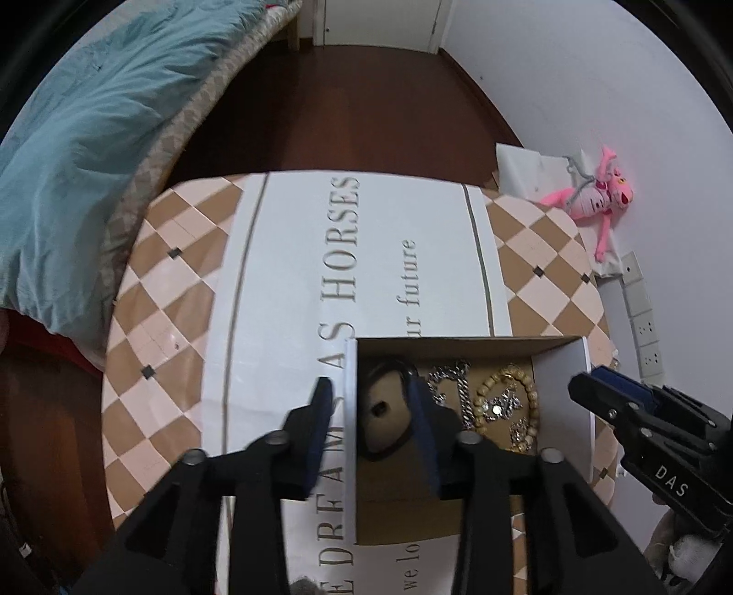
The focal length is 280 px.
closer one (the white cardboard box @ (351,412), the black watch @ (390,412)) = The white cardboard box
the white lettered runner @ (367,256) camera distance = 24.8 centimeters
farther from viewpoint the spot at (196,111) vs the spot at (488,359) = The spot at (196,111)
more remote of the spot at (403,537) and the spot at (507,173) = The spot at (507,173)
est. distance the white lettered runner @ (367,256) to the black watch @ (390,412) = 13.4 centimeters
lens-to-spot at (246,256) distance = 23.5 centimeters
the spot at (309,310) distance to camera = 22.6 centimeters
estimated depth of the spot at (206,184) = 26.0 centimeters
